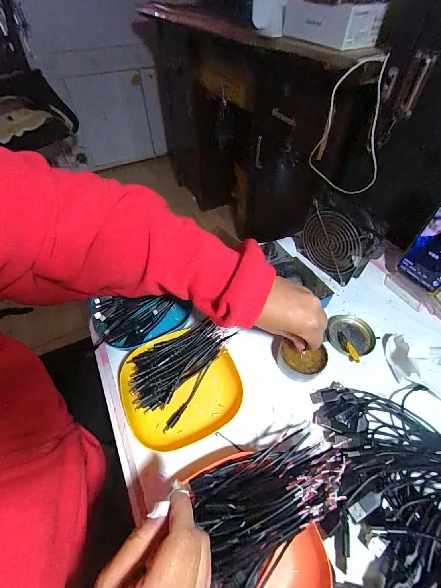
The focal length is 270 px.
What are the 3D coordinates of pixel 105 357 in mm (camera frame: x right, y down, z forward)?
(-162, 90, 375)

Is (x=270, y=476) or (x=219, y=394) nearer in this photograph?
(x=270, y=476)

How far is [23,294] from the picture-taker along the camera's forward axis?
30.5 cm

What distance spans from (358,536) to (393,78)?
2.100 ft

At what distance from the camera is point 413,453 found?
0.962 ft

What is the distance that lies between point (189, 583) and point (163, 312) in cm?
30.1

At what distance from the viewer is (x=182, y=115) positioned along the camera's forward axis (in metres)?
1.184

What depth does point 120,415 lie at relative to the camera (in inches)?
13.15

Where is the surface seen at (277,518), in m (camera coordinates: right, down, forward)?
(0.053, 0.209, 0.247)

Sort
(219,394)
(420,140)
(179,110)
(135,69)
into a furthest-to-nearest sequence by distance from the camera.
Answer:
(135,69) > (179,110) > (420,140) > (219,394)

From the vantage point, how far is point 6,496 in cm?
18.8

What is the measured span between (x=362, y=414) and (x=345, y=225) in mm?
272

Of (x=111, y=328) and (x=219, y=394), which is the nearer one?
(x=219, y=394)

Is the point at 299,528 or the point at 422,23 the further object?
the point at 422,23

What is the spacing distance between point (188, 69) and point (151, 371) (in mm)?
1163

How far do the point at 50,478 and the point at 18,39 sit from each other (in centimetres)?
168.0

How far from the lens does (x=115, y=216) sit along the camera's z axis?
0.273 metres

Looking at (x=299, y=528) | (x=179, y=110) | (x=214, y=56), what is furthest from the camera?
(x=179, y=110)

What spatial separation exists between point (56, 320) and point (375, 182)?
0.979 m

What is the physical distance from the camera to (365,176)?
1.764 feet

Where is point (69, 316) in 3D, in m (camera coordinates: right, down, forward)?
(-0.513, 0.075, 0.904)

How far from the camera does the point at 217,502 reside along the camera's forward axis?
0.259m

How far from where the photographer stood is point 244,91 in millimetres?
846
